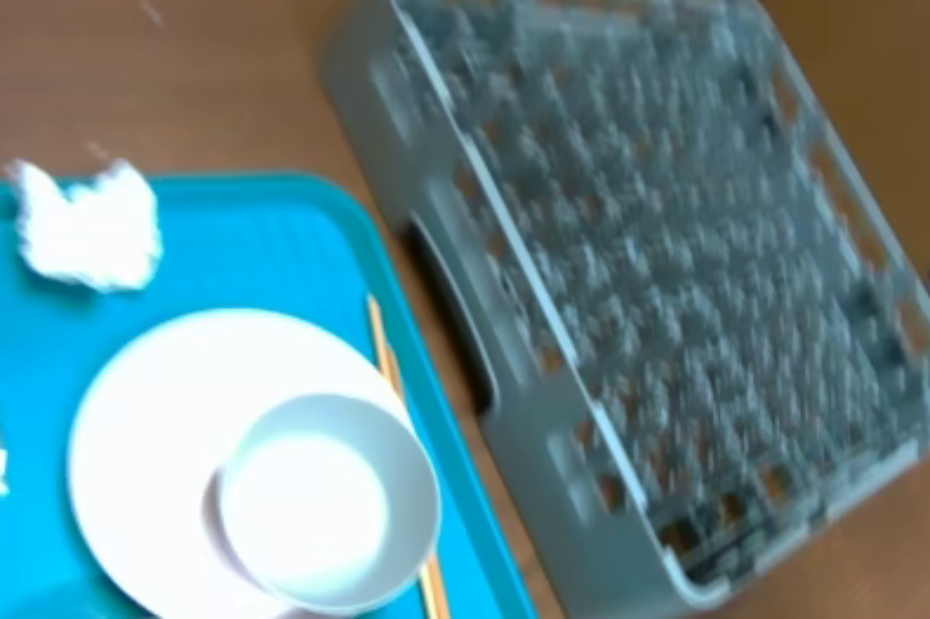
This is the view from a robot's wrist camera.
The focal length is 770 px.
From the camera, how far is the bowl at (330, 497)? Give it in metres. 0.447
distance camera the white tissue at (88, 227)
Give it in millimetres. 399
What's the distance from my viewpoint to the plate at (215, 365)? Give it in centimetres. 43.1
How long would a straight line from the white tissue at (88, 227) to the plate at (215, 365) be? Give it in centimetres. 9.5
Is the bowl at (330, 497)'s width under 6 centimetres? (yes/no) No
